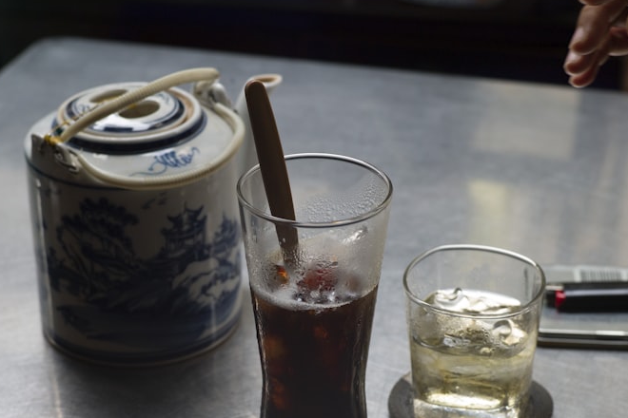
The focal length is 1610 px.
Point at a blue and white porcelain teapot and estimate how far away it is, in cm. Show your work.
Location: (139, 217)
Edge pixels: (122, 362), (156, 80)
Apparent span = sqrt((156 - 122)**2 + (362 - 80)**2) = 284 px
True span ~ 16.8 cm
Depth = focal length * true span / apparent span = 1610 * 16.8 / 284 = 95.2 cm
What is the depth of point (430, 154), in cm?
125.2
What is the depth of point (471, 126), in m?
1.305
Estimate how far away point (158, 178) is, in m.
0.918
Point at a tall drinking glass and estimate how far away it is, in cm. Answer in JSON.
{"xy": [314, 319], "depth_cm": 83.5}
